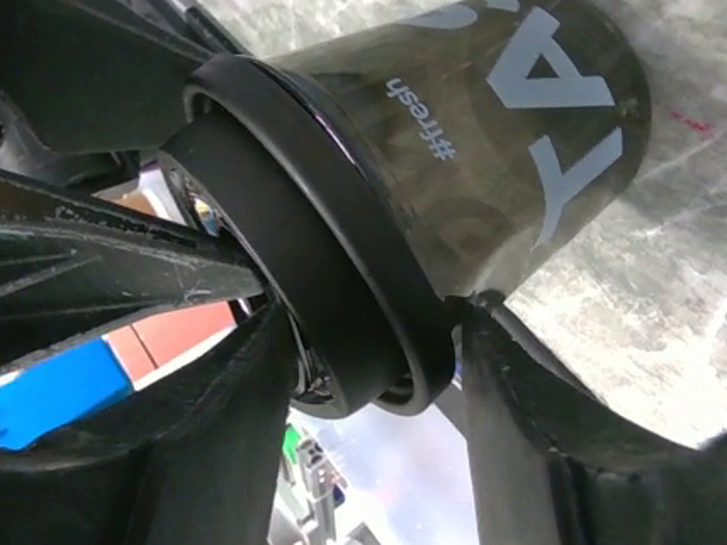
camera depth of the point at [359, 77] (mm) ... 131
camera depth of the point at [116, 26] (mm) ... 157
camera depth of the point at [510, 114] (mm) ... 141
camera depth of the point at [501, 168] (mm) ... 137
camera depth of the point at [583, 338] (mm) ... 247
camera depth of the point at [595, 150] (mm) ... 155
